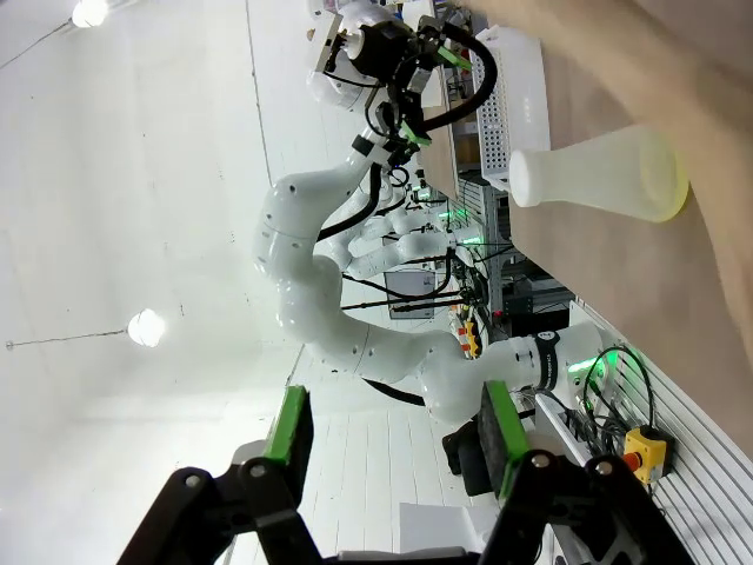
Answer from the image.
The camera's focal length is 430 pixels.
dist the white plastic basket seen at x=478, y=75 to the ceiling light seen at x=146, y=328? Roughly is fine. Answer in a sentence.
Between the white plastic basket seen at x=478, y=75 and the ceiling light seen at x=146, y=328, the distance is 491 centimetres.
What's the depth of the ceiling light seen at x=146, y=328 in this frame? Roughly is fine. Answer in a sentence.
The ceiling light seen at x=146, y=328 has a depth from the camera of 456 centimetres.
